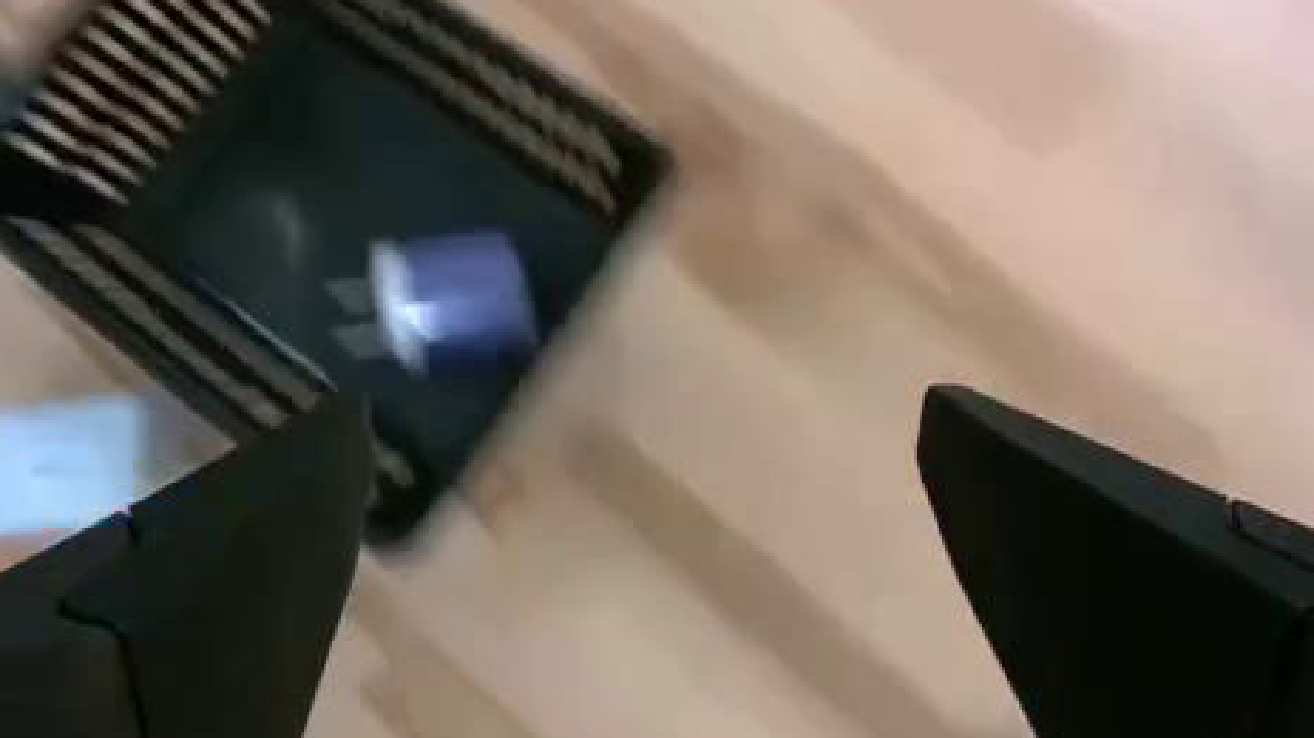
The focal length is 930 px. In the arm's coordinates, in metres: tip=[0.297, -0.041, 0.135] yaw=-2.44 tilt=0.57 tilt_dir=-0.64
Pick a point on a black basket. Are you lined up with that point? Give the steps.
Black basket: at (276, 117)
Where the gripper would land: (704, 458)
Offset right in the picture ≈ -0.125 m
Offset up in the picture ≈ 0.102 m
Picture right, in the arm's axes = (cos(yaw), sin(yaw)) = (cos(-2.44), sin(-2.44)) = (-0.764, -0.645)
Picture up, in the arm's axes = (-sin(yaw), cos(yaw)) = (0.645, -0.764)
Move = offset right × picture right + offset up × picture up = -0.125 × (-0.764, -0.645) + 0.102 × (0.645, -0.764) = (0.161, 0.003) m
Target = tip + move = (0.297, -0.041) + (0.161, 0.003) = (0.458, -0.038) m
Length of the move = √(0.161² + 0.003²) = 0.161 m
Lined up (within 0.02 m)? 0.161 ≥ 0.02, so no
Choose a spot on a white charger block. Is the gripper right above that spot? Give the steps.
White charger block: at (72, 455)
Where the gripper would land: (704, 458)
Offset right in the picture ≈ -0.167 m
Offset up in the picture ≈ 0.001 m
Picture right, in the arm's axes = (cos(yaw), sin(yaw)) = (cos(-2.44), sin(-2.44)) = (-0.764, -0.645)
Picture up, in the arm's axes = (-sin(yaw), cos(yaw)) = (0.645, -0.764)
Move = offset right × picture right + offset up × picture up = -0.167 × (-0.764, -0.645) + 0.001 × (0.645, -0.764) = (0.128, 0.107) m
Target = tip + move = (0.297, -0.041) + (0.128, 0.107) = (0.425, 0.066) m
Length of the move = √(0.128² + 0.107²) = 0.167 m
Lined up (within 0.02 m)? 0.167 ≥ 0.02, so no
